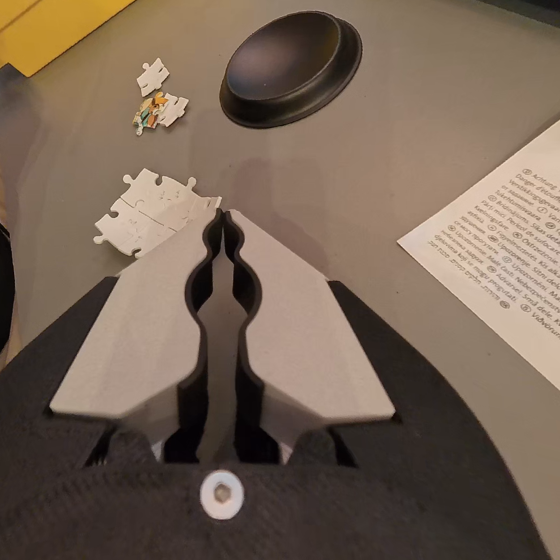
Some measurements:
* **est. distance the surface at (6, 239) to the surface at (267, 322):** 28 cm.
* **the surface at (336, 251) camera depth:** 17 cm.
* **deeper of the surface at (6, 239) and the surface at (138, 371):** The surface at (6, 239).
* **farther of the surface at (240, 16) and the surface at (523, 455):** The surface at (240, 16).
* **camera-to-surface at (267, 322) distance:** 8 cm.
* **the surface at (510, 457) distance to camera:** 13 cm.
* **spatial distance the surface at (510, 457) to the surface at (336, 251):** 9 cm.
